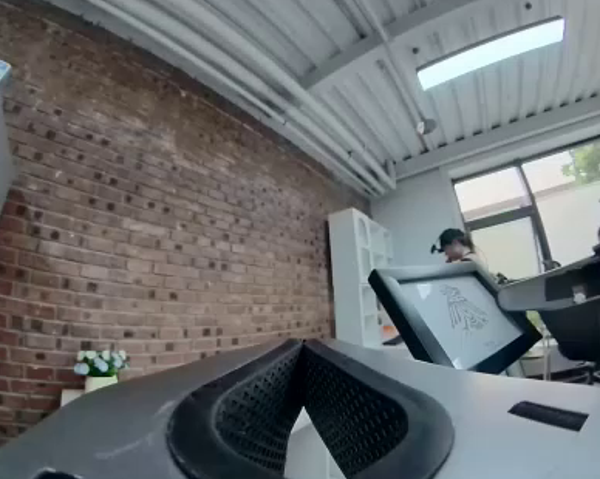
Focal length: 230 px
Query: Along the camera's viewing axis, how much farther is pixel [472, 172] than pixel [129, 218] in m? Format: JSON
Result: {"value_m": 1.69}
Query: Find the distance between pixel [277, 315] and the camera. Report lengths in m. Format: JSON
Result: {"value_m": 1.49}
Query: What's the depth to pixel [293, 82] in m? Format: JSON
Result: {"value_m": 1.37}
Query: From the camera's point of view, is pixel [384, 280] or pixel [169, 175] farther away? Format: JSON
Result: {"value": "pixel [169, 175]"}
